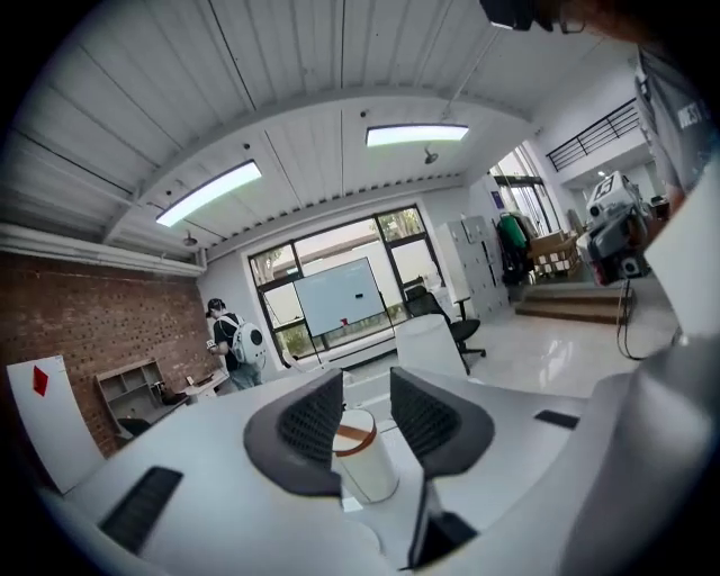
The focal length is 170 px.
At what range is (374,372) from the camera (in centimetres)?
256.4

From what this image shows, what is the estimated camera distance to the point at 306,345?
10.255 feet

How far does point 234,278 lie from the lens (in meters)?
2.689

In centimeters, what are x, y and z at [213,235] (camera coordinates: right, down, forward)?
(-253.0, -86.7, 224.5)

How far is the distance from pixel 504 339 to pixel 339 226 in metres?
3.341

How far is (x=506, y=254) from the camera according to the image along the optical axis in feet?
8.825

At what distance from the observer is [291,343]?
3.124m

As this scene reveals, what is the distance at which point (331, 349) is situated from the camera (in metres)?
3.039

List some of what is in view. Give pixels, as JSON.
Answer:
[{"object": "cup", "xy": [362, 453]}]

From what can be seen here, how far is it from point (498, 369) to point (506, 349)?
42.2 cm

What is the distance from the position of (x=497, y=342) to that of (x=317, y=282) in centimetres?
270.0

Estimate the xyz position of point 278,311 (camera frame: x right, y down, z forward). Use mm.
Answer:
(-1678, 474, 3129)

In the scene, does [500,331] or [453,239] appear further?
[453,239]

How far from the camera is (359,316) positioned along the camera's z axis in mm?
2565

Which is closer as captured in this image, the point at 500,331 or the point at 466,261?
the point at 500,331

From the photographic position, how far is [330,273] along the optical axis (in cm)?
253.5

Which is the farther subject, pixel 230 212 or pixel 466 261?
pixel 466 261

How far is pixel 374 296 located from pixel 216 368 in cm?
314.9
